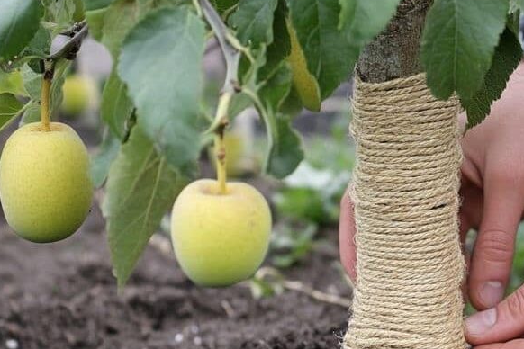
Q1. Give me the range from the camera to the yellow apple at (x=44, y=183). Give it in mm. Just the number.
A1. 898

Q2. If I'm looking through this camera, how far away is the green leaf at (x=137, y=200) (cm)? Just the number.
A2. 85.6

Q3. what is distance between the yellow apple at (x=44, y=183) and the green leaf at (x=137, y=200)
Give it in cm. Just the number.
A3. 7.5

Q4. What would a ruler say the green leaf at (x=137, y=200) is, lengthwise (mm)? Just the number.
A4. 79

